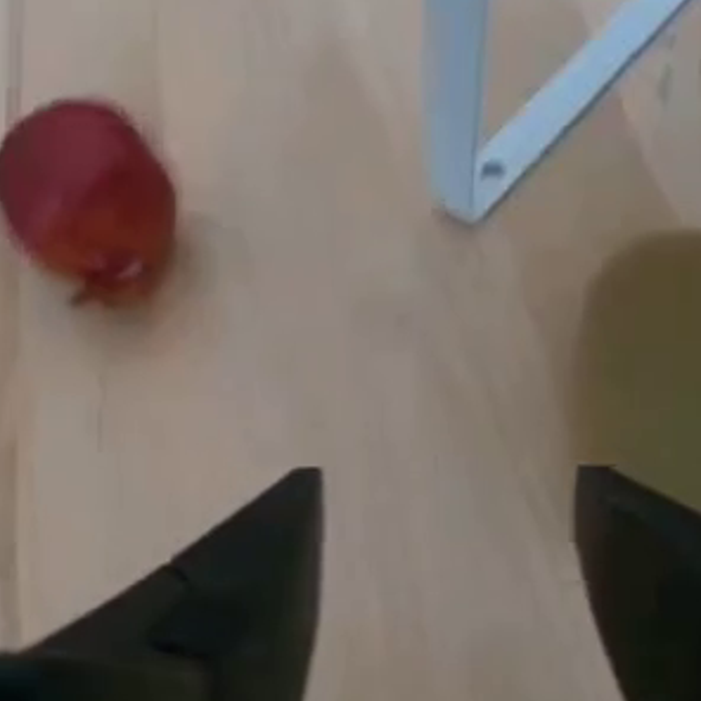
A gripper closing on the red ball needs an opening of about 4 cm.
From where the picture was taken, the red ball is about 19 cm away.
